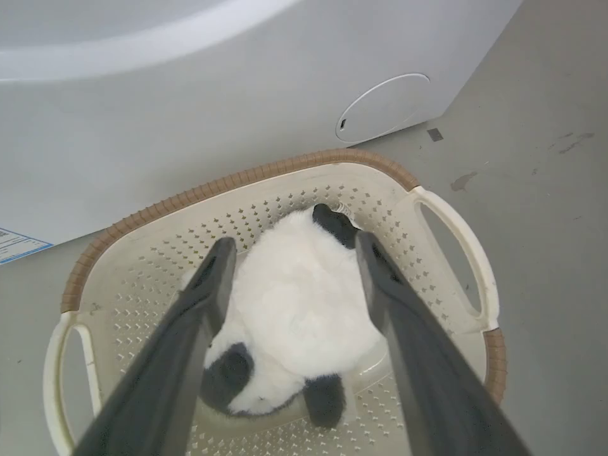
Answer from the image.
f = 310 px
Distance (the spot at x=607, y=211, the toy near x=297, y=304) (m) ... 0.457
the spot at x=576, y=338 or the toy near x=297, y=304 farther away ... spot at x=576, y=338
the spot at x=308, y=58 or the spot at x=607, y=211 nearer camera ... spot at x=308, y=58
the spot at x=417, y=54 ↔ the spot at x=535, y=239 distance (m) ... 0.292
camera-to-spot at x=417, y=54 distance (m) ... 0.275
